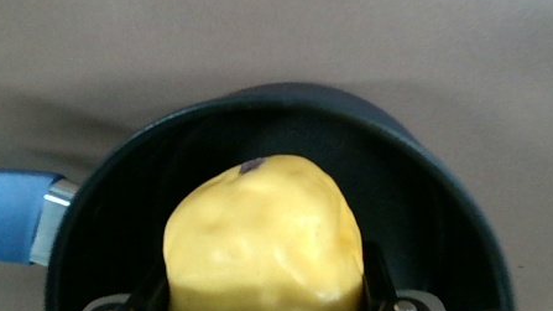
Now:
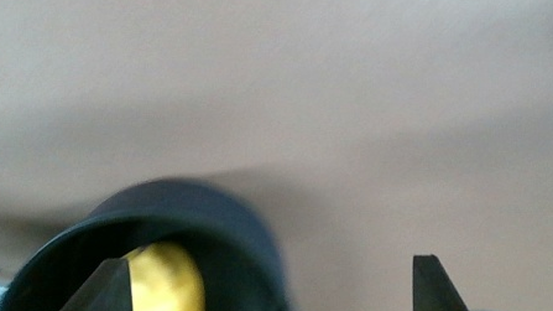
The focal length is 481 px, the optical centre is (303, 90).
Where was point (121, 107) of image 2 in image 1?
out of view
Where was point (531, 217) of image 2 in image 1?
out of view
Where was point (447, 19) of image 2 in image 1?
out of view
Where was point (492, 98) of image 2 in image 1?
out of view
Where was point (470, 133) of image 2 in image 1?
out of view
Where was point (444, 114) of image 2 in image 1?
out of view
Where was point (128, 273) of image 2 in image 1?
on the gripper
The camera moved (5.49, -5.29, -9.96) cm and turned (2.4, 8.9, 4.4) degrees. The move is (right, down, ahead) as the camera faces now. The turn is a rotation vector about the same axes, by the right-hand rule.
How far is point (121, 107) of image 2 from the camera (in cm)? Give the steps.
Match in image 1: out of view, so can't triangulate
Depth by eye ≈ 32.8 cm
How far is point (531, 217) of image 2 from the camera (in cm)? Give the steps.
Match in image 1: out of view, so can't triangulate
Depth by eye ≈ 35.8 cm
